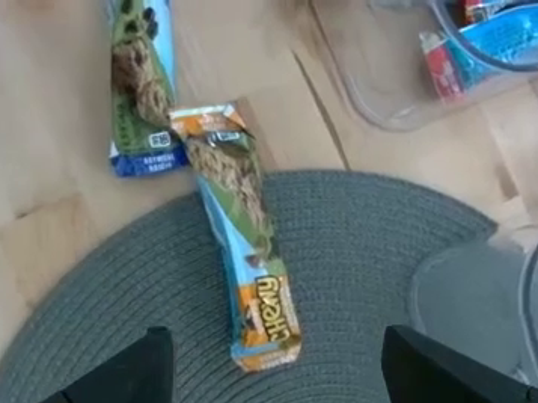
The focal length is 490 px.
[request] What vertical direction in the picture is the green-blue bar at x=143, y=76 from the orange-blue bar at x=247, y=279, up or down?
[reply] up
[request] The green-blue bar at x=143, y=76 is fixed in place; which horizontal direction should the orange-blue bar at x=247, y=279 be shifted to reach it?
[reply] left
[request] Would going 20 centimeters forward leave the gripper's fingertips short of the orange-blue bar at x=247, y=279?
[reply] no
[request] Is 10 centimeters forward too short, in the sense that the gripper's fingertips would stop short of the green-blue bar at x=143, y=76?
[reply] yes
